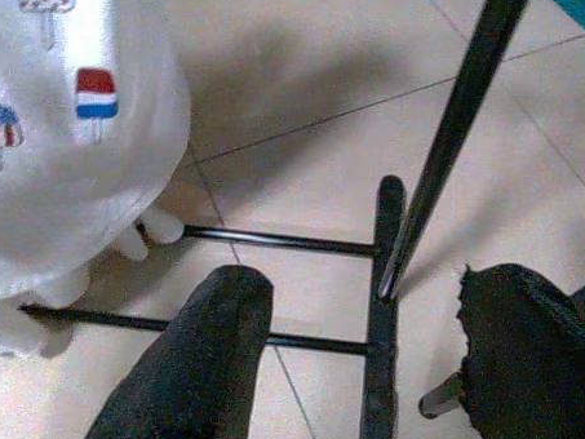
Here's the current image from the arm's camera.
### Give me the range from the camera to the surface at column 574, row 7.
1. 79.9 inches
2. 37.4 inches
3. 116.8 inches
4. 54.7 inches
2.

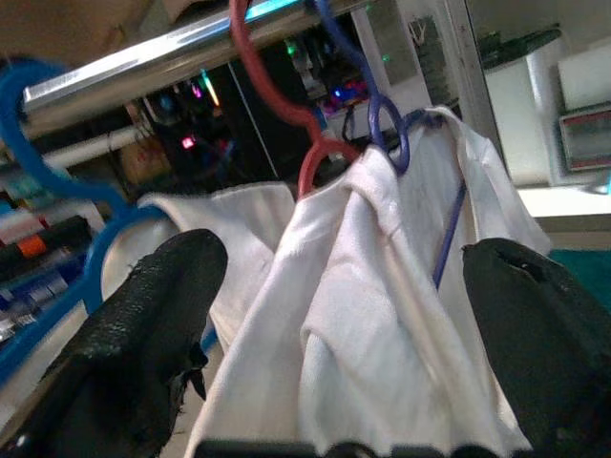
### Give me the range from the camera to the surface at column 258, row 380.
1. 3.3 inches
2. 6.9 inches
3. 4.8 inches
3.

